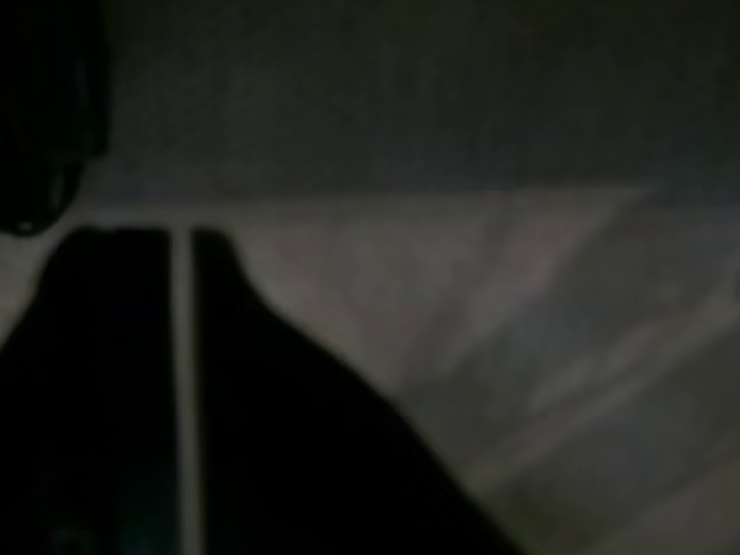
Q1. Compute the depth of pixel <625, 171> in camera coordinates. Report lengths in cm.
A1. 74.6

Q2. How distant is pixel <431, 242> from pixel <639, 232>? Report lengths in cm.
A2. 15.4

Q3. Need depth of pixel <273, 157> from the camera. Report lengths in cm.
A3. 68.5

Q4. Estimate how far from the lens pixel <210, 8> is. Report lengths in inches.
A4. 23.9

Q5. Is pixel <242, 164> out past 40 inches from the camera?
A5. No.

